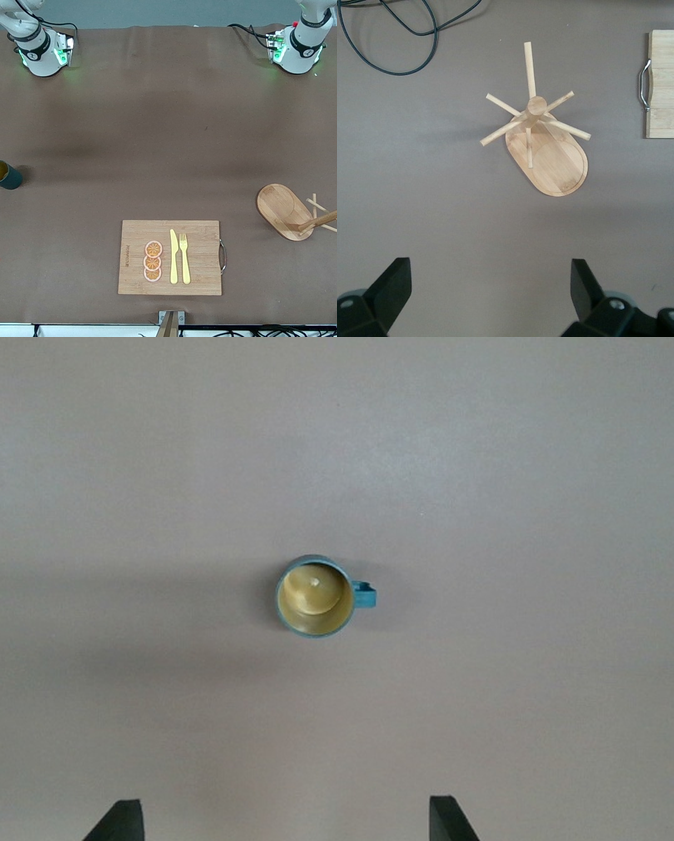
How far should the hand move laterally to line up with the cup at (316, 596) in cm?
1.2 to the right

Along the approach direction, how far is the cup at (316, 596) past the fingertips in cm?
42.0

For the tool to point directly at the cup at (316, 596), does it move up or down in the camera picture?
up

